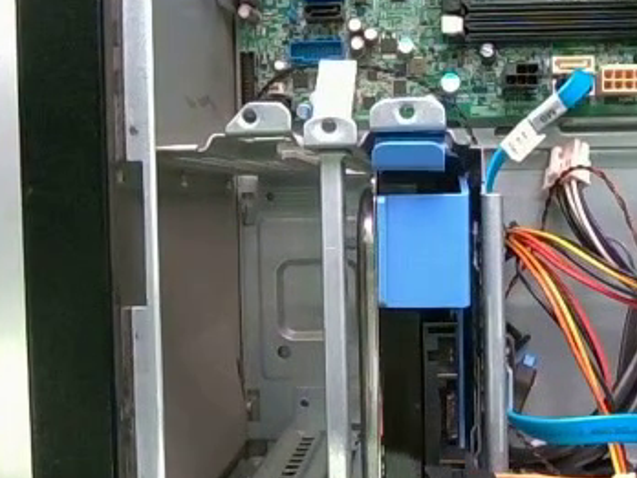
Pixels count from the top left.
How far off is point [550, 200] from whoever took this picture? Round it.
=> 12 in
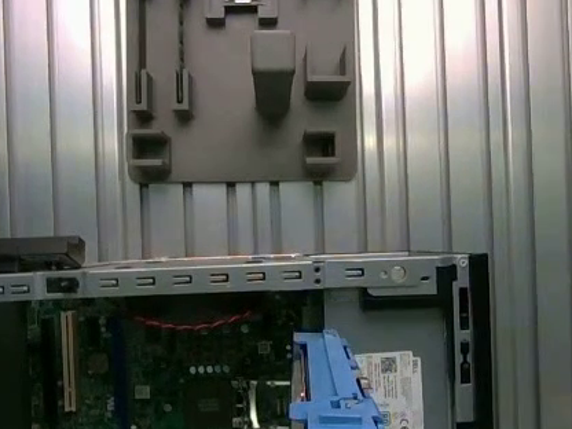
How far off is point [250, 114] from whoever took this picture? Round it.
=> 20 in
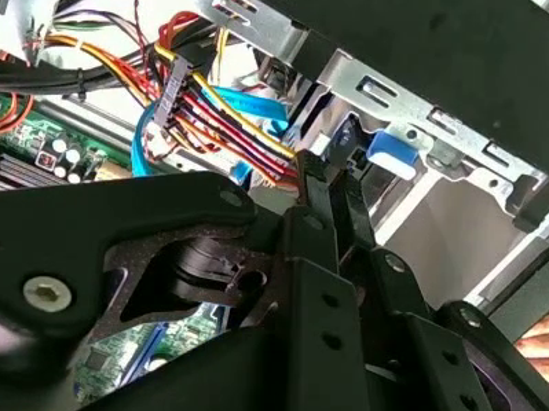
How far off is point [418, 374] from whoever took this picture? Round it.
=> 3 in
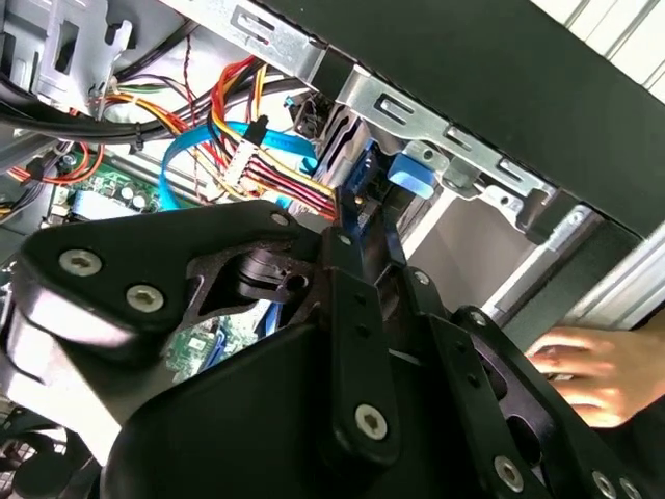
How far off is point [94, 156] from whoever took this picture? Round it.
=> 11 in
